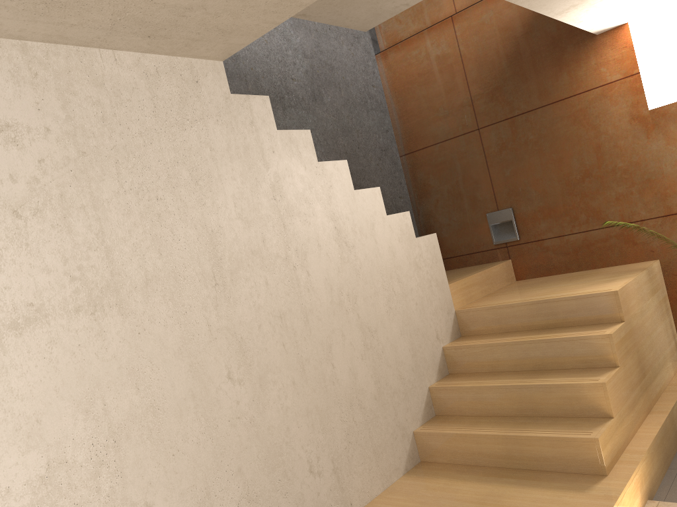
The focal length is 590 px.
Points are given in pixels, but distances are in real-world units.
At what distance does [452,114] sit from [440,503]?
3116 millimetres

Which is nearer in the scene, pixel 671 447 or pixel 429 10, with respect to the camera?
pixel 671 447

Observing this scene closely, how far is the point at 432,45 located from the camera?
4.84m

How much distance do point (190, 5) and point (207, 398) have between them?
154 cm

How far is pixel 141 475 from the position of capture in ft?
7.12

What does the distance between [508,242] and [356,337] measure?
6.71 feet

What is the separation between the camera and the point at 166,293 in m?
2.37

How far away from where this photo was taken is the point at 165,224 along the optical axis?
2.43 m

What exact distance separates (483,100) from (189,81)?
2.73m

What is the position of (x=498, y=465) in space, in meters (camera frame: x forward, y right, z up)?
(3.07, 0.84, -1.11)

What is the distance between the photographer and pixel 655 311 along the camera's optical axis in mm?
3728

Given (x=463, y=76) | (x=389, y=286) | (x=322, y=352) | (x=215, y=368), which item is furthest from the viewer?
(x=463, y=76)

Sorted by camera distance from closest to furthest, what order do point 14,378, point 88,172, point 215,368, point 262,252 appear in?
point 14,378, point 88,172, point 215,368, point 262,252

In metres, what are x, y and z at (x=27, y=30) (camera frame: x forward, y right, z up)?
(2.06, -1.09, 0.78)

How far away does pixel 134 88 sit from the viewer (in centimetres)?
243

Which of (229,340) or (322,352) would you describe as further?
(322,352)

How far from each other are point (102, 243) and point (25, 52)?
74cm

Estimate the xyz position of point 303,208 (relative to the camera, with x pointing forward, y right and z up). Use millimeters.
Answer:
(3048, -180, 232)

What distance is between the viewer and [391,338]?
340 centimetres

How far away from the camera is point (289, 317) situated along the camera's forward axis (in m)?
2.84

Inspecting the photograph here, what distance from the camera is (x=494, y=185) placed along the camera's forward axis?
469cm

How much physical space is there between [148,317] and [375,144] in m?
3.11

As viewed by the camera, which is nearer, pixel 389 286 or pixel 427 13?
pixel 389 286
